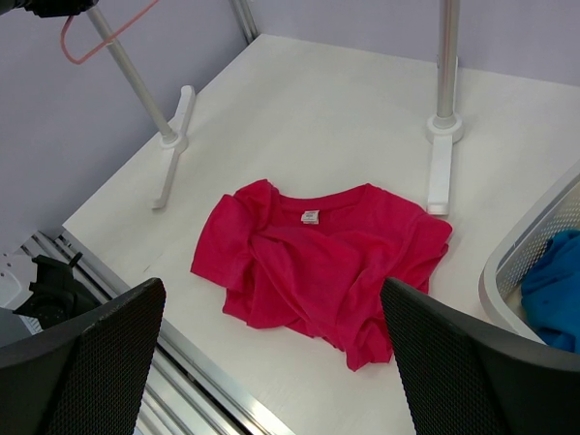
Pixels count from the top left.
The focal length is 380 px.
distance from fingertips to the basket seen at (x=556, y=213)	34.9 centimeters
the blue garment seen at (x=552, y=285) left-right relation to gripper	Right
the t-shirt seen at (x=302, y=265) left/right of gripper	Right
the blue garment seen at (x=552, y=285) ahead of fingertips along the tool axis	13.5 centimeters
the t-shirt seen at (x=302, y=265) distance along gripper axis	23.3 centimeters
